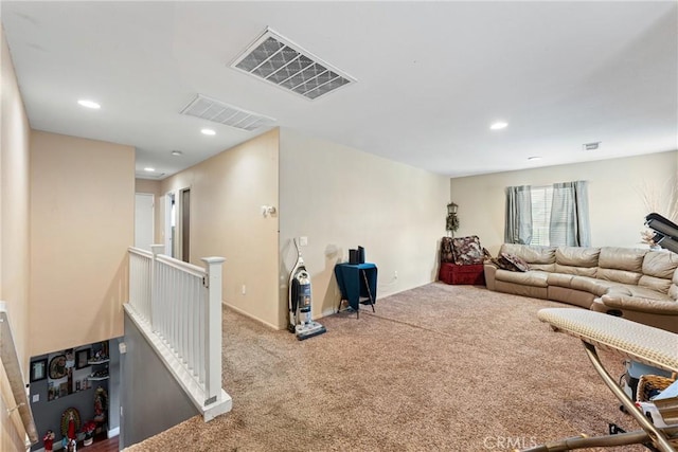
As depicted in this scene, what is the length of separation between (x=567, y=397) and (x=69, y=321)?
5.37m

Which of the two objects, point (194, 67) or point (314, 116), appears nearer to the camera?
point (194, 67)

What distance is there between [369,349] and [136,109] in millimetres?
3415

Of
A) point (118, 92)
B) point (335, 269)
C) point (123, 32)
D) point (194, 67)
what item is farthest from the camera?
point (335, 269)

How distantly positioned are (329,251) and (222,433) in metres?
2.50

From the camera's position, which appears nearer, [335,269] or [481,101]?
[481,101]

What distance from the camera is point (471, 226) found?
6715 mm

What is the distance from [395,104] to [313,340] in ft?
8.67

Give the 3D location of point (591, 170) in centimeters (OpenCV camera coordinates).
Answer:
(465, -101, 512)

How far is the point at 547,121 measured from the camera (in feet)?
10.4

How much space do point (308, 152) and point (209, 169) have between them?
2184 millimetres

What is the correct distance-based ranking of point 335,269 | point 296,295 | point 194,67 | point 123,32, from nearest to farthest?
1. point 123,32
2. point 194,67
3. point 296,295
4. point 335,269

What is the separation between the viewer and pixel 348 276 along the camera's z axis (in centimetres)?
383

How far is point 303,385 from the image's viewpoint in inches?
87.9

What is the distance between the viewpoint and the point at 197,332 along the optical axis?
208 cm

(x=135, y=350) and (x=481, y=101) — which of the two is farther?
(x=135, y=350)

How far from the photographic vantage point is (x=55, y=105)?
8.87ft

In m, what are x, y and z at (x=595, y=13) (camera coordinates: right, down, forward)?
(1.43, -1.19, 1.56)

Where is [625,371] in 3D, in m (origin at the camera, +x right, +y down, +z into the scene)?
(2.31, 1.17, 2.25)

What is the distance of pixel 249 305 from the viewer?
389 cm

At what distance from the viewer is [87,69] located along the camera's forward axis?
2104 mm

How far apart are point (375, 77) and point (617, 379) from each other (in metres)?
3.29

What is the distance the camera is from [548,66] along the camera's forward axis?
2090 mm
